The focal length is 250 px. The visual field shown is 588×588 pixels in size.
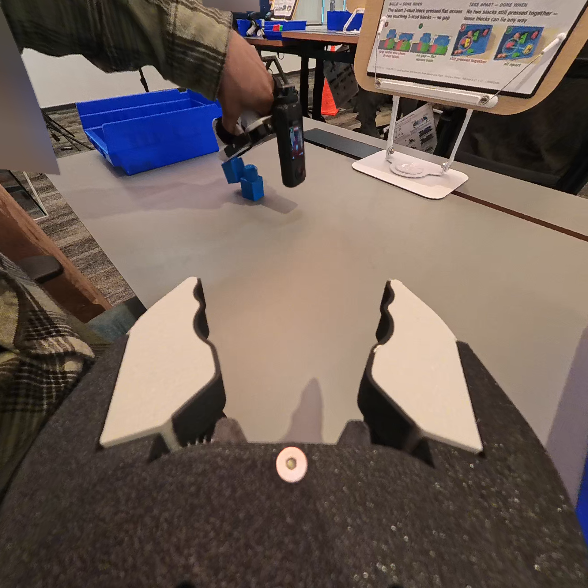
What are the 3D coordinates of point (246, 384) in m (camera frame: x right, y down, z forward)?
(-0.048, 0.091, 0.250)

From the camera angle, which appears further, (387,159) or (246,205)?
(387,159)

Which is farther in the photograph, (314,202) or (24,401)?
(314,202)

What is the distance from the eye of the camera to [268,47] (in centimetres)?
221.3

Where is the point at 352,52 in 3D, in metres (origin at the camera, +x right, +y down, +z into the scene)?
(0.408, -1.678, 1.716)

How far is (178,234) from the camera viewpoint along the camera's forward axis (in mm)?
416

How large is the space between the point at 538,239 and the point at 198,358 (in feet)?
1.847

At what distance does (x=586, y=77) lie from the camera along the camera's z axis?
651 mm

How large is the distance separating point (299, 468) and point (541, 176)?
1.319 meters

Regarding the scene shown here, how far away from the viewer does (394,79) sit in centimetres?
46.7

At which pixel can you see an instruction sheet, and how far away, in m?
(458, 38), 0.393 m

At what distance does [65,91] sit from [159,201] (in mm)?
5036

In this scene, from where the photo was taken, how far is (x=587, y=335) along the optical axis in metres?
0.289

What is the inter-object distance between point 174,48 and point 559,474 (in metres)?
0.567

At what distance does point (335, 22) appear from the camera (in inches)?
78.07

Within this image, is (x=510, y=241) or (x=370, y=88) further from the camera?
(x=370, y=88)

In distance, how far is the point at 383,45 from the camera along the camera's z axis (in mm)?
457

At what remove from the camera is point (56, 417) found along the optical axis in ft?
0.198
